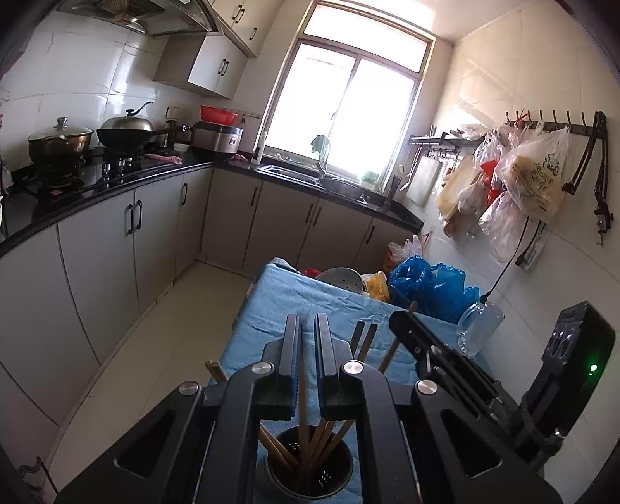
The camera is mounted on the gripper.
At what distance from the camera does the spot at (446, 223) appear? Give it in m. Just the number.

1.056

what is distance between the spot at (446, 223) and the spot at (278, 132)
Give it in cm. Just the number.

156.7

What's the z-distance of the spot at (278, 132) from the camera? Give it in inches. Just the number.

73.4

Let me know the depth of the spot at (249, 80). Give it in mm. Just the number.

1554

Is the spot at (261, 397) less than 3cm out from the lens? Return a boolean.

false

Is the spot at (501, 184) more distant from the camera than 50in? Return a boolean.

false

